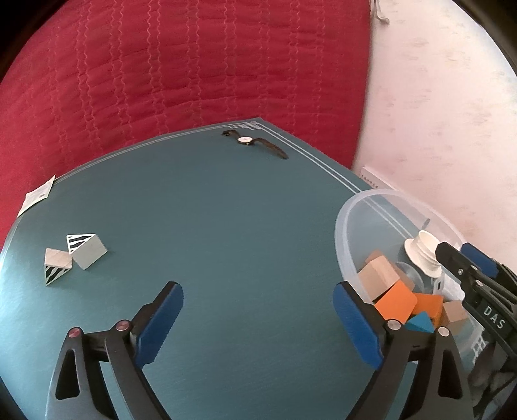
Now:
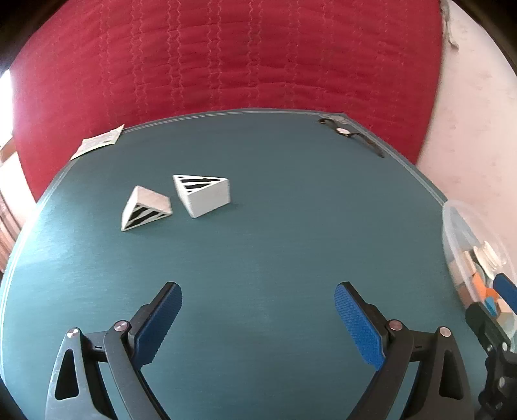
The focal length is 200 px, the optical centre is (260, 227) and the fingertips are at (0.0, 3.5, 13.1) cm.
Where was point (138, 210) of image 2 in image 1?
[49, 269]
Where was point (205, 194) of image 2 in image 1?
[82, 250]
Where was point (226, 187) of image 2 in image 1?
[98, 241]
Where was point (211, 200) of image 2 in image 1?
[90, 254]
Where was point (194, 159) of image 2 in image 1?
[94, 208]
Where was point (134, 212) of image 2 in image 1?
[47, 271]
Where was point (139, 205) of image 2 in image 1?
[47, 266]
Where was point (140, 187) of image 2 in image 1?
[48, 249]
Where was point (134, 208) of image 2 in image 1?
[45, 268]
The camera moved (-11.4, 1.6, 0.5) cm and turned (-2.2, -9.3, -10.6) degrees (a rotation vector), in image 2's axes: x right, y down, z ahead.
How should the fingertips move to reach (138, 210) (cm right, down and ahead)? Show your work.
Match in image 1: (49, 269)
Lens distortion: too large to triangulate
Estimated depth ≈ 16.3 cm
Right of the camera ≈ -11.4 cm
Down from the camera ≈ -1.6 cm
From the fingertips = (right, down, depth) - fingertips = (-11.4, -1.6, 16.3) - (0.0, 3.5, 13.1) = (-11.4, -5.1, 3.2) cm
Is that point where the fingertips would close? no
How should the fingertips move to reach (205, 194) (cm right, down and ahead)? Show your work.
Match in image 1: (82, 250)
Lens distortion: too large to triangulate
Estimated depth ≈ 17.5 cm
Right of the camera ≈ -5.0 cm
Down from the camera ≈ -3.0 cm
From the fingertips = (right, down, depth) - fingertips = (-5.0, -3.0, 17.5) - (0.0, 3.5, 13.1) = (-5.0, -6.5, 4.4) cm
Is that point where the fingertips would close? no
